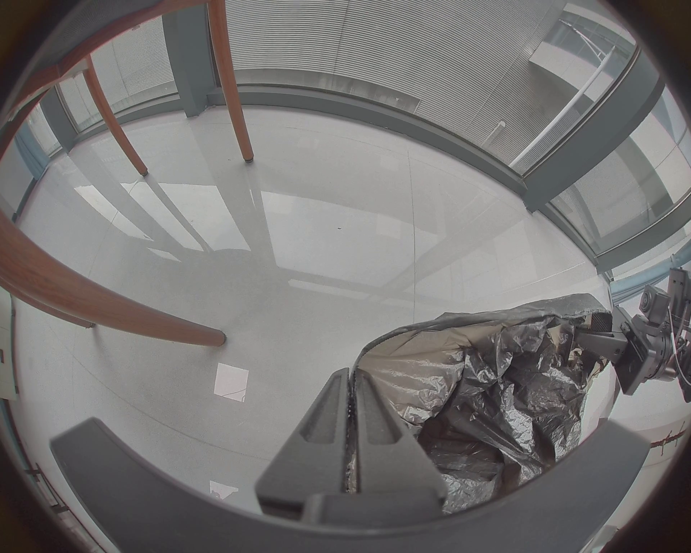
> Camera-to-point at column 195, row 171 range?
Somewhere near 0.365 m.
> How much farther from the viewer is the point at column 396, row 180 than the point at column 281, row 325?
Estimated 0.170 m.
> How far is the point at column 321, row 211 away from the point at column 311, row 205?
That's roughly 0.025 m.
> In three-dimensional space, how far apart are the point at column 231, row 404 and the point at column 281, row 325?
Looks like 0.163 m.
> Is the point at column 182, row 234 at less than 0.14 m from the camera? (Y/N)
N.
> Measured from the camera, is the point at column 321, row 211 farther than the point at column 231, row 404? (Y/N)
Y.
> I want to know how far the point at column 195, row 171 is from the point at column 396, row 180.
Around 0.543 m, point to point.
